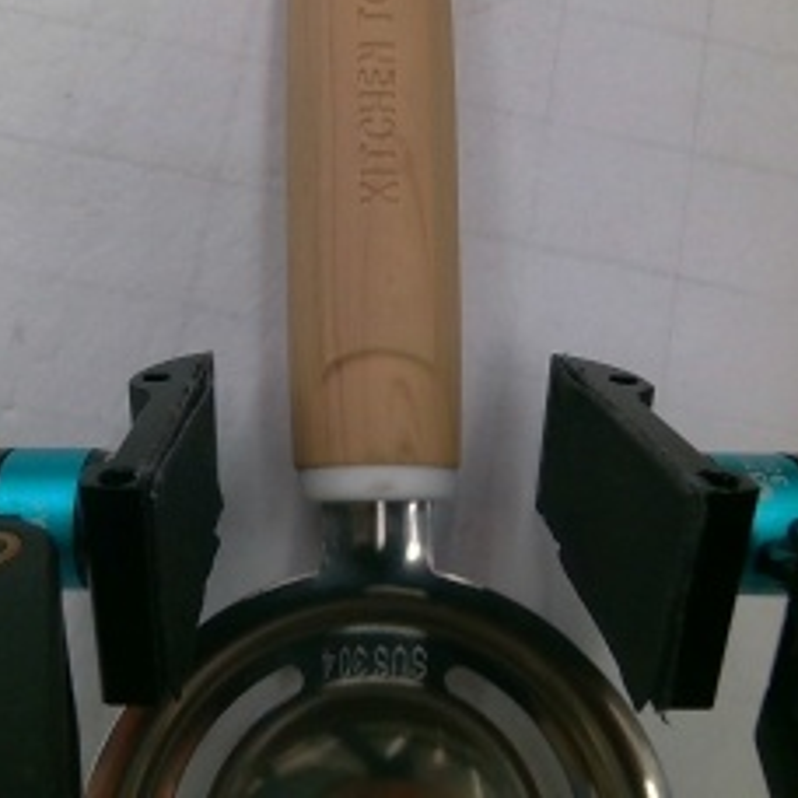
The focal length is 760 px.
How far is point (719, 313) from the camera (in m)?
0.112
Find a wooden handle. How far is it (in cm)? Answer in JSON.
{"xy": [376, 222], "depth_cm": 9.4}
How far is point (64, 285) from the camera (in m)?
0.109
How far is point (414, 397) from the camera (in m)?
0.092
